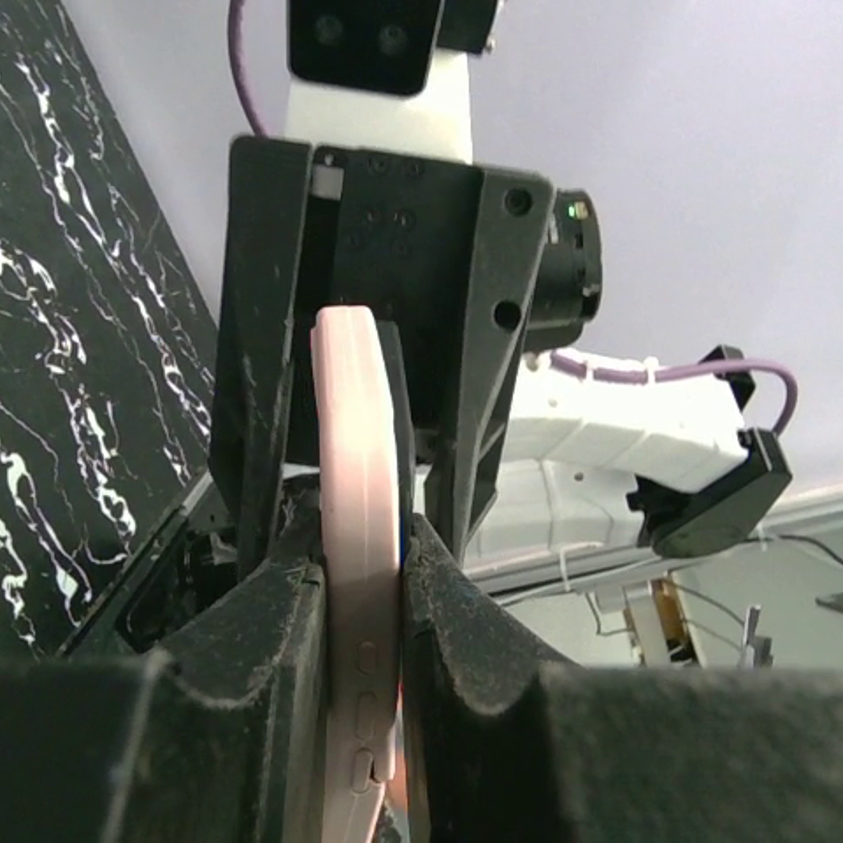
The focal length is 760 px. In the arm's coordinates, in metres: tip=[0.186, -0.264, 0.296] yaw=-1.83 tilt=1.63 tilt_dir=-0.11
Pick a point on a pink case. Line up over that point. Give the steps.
Pink case: at (355, 527)
Spot straight below the gripper: left of the picture
Offset right in the picture ≈ -0.022 m (measured parallel to the ground, though from here the point appears right of the landing spot)
Offset up in the picture ≈ -0.025 m
Picture right, in the arm's axes = (cos(yaw), sin(yaw)) = (cos(-1.83), sin(-1.83)) = (-0.256, -0.967)
Picture up, in the arm's axes = (-sin(yaw), cos(yaw)) = (0.967, -0.256)
Move = offset right · picture right + offset up · picture up = -0.022 · (-0.256, -0.967) + (-0.025) · (0.967, -0.256) = (-0.019, 0.028) m
Goal = tip + move = (0.186, -0.264) + (-0.019, 0.028) = (0.167, -0.236) m
Distance to move = √((-0.019)² + 0.028²) = 0.034 m
Lined up already (within 0.02 m)? 0.034 ≥ 0.02, so no
